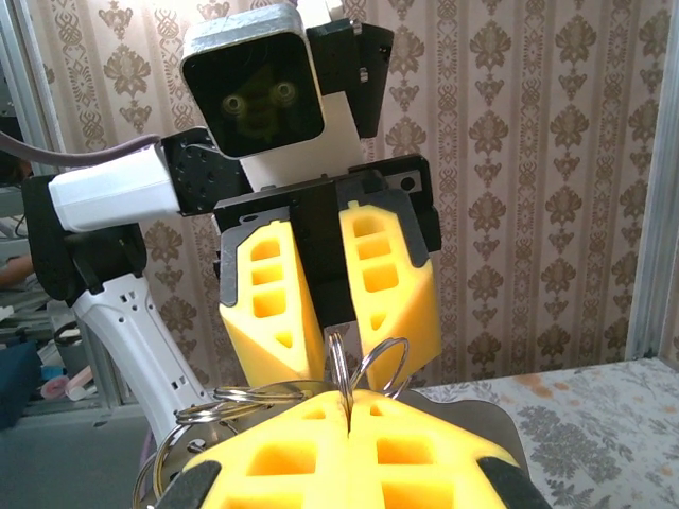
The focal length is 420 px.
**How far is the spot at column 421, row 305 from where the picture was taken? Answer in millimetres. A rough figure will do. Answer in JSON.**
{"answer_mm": 123}

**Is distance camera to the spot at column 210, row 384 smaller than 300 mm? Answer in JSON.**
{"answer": false}

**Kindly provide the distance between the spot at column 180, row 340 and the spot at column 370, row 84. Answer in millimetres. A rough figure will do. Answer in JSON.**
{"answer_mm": 661}

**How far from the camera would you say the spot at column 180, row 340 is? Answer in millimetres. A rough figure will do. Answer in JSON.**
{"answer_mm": 750}

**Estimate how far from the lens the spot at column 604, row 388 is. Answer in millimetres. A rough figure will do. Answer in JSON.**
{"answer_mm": 690}

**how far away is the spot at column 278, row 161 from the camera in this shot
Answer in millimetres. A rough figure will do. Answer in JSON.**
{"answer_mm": 178}

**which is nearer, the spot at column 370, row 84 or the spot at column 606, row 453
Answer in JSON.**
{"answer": "spot at column 370, row 84"}

